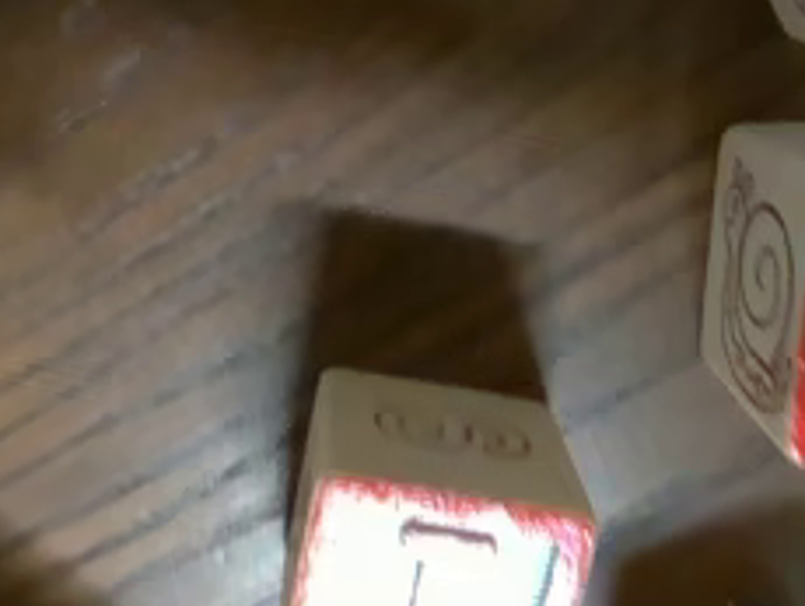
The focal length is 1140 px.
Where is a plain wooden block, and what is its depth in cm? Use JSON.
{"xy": [442, 530], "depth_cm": 11.7}
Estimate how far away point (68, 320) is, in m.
0.143
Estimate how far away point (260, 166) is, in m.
0.136
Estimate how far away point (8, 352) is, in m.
0.144
